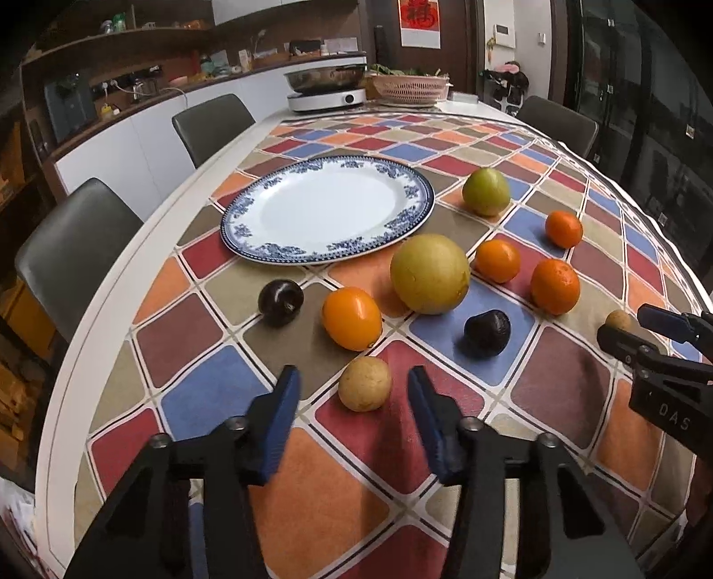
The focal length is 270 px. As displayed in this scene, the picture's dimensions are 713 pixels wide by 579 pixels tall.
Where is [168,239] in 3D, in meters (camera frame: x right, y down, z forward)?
(-0.222, -0.076, 0.269)

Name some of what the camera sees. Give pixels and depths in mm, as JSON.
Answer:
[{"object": "orange", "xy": [352, 319], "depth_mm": 144}, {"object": "plate", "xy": [250, 250], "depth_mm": 213}, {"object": "dark plum", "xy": [281, 303], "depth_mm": 163}, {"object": "small tan fruit", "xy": [366, 384], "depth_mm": 123}, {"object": "big yellow-green fruit", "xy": [430, 274], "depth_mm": 143}]

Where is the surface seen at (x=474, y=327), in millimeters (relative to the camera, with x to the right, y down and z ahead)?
(67, 13, 142)

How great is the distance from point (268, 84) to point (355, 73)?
4.311 ft

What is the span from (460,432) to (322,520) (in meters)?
0.08

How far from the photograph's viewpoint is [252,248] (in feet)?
0.70

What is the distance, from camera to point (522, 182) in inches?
11.64

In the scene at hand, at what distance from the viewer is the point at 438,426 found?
7.7 cm

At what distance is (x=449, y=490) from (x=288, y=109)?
109.5cm

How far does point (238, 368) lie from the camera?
0.512 feet

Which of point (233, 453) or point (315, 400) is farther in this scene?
point (315, 400)

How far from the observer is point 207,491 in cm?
4.7

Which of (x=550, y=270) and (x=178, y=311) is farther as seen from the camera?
(x=178, y=311)

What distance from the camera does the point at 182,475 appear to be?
58 mm

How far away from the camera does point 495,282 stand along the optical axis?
185mm

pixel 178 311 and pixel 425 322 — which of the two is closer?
pixel 425 322

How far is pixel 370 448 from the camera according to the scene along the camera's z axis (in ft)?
0.40

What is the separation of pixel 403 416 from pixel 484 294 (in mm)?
104
